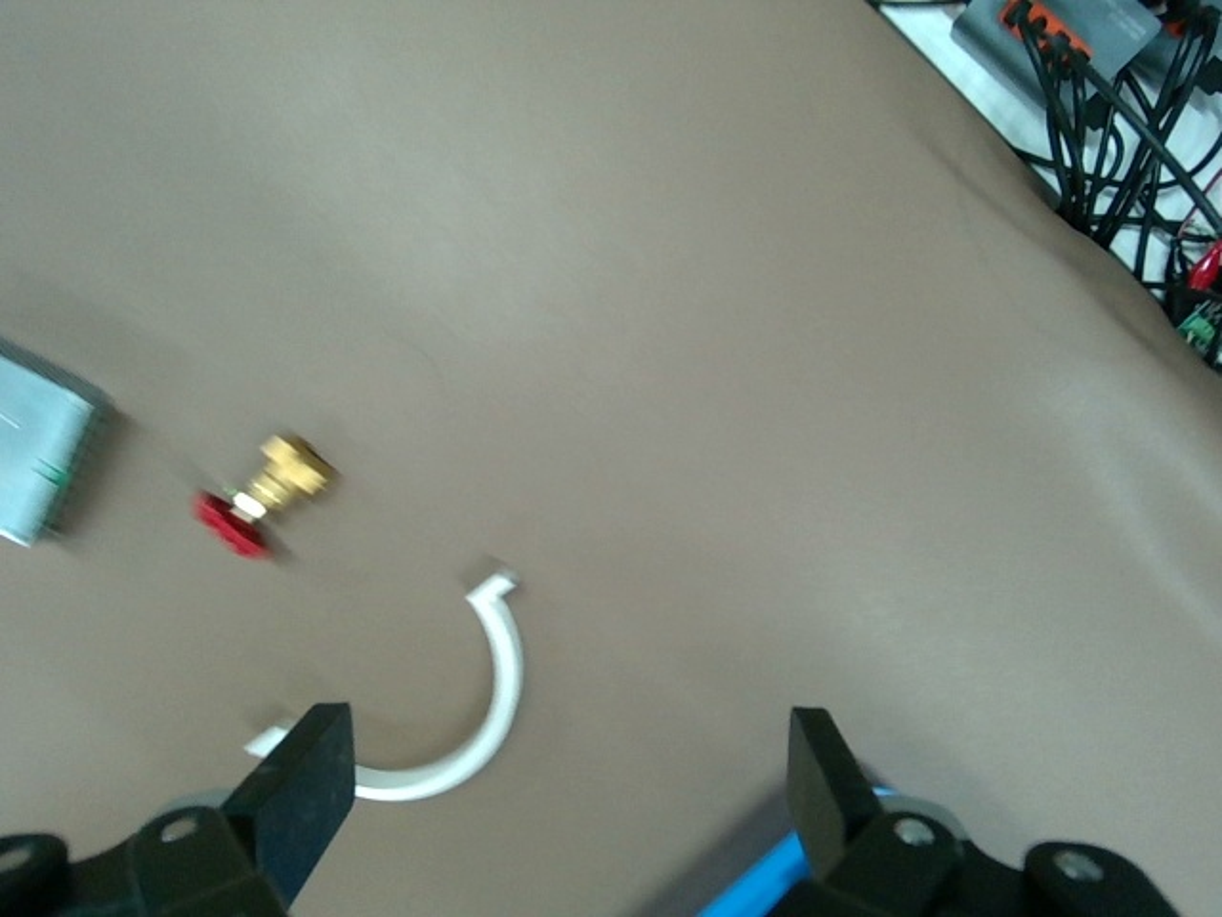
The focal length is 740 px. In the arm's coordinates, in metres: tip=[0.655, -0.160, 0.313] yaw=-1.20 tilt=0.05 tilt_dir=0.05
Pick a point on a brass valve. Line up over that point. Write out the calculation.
Brass valve: at (268, 490)
Going straight down, the gripper lands at: (594, 542)
Gap right in the picture ≈ -0.201 m
Gap up in the picture ≈ 0.038 m
Picture right, in the arm's axes = (cos(yaw), sin(yaw)) = (cos(-1.20), sin(-1.20)) = (0.362, -0.932)
Picture up, in the arm's axes = (-sin(yaw), cos(yaw)) = (0.932, 0.362)
Move = gap right × picture right + gap up × picture up = -0.201 × (0.362, -0.932) + 0.038 × (0.932, 0.362) = (-0.037, 0.201) m
New position = tip + move = (0.655, -0.160) + (-0.037, 0.201) = (0.618, 0.041) m
Length of the move = √((-0.037)² + 0.201²) = 0.204 m
Lined up before moving (within 0.02 m)? 0.204 ≥ 0.02, so no
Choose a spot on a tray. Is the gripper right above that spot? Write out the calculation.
Tray: at (764, 883)
Going straight down, the gripper lands at: (594, 542)
Gap right in the picture ≈ 0.104 m
Gap up in the picture ≈ -0.215 m
Picture right, in the arm's axes = (cos(yaw), sin(yaw)) = (cos(-1.20), sin(-1.20)) = (0.362, -0.932)
Picture up, in the arm's axes = (-sin(yaw), cos(yaw)) = (0.932, 0.362)
Move = gap right × picture right + gap up × picture up = 0.104 × (0.362, -0.932) + (-0.215) × (0.932, 0.362) = (-0.163, -0.175) m
New position = tip + move = (0.655, -0.160) + (-0.163, -0.175) = (0.492, -0.335) m
Length of the move = √((-0.163)² + (-0.175)²) = 0.239 m
Lined up (within 0.02 m)? 0.239 ≥ 0.02, so no
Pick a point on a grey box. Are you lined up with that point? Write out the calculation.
Grey box: at (41, 449)
Going straight down, the gripper lands at: (594, 542)
Gap right in the picture ≈ -0.332 m
Gap up in the picture ≈ 0.066 m
Picture right, in the arm's axes = (cos(yaw), sin(yaw)) = (cos(-1.20), sin(-1.20)) = (0.362, -0.932)
Picture up, in the arm's axes = (-sin(yaw), cos(yaw)) = (0.932, 0.362)
Move = gap right × picture right + gap up × picture up = -0.332 × (0.362, -0.932) + 0.066 × (0.932, 0.362) = (-0.059, 0.333) m
New position = tip + move = (0.655, -0.160) + (-0.059, 0.333) = (0.596, 0.173) m
Length of the move = √((-0.059)² + 0.333²) = 0.338 m
Lined up (within 0.02 m)? 0.338 ≥ 0.02, so no
